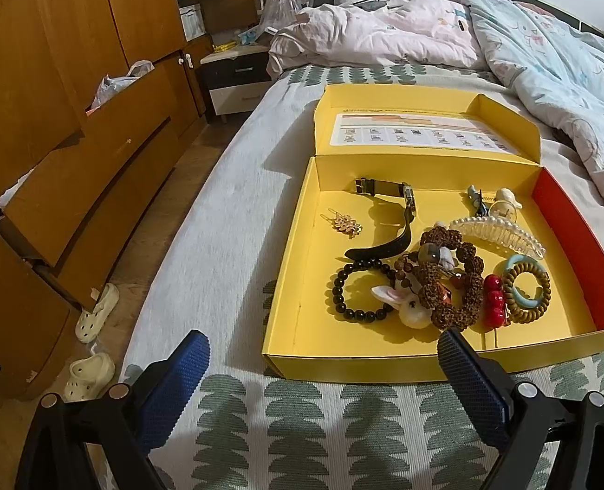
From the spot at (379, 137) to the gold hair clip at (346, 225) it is 14.9 centimetres.
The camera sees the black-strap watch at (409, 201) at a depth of 28.9 centimetres.
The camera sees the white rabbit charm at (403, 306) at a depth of 21.4 centimetres.
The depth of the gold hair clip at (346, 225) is 32.1 centimetres.
